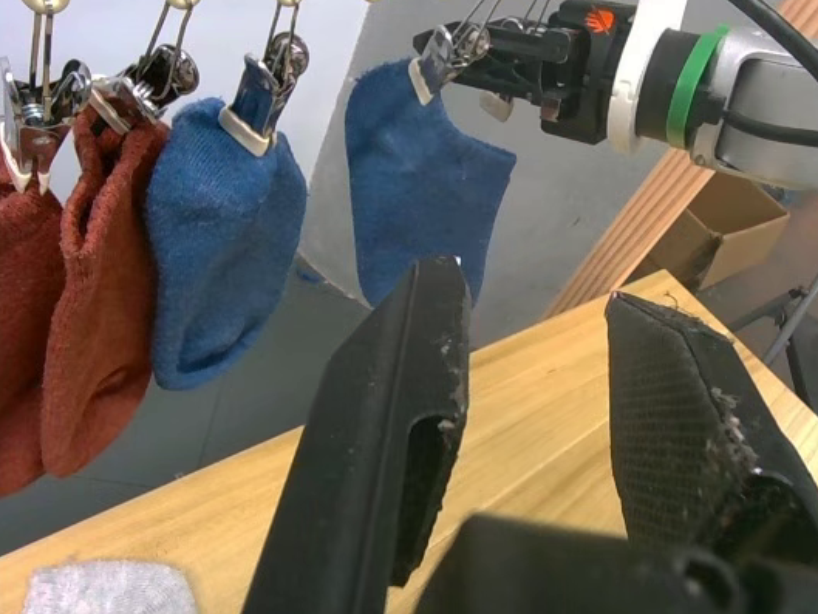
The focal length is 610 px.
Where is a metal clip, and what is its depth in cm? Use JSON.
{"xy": [269, 79], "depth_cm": 19.3}
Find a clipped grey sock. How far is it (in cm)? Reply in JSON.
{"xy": [95, 597], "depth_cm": 30.4}
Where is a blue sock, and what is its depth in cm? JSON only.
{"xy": [224, 209], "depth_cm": 22.0}
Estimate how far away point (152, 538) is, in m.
0.336
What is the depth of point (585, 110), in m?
0.263
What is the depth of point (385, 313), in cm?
7.8
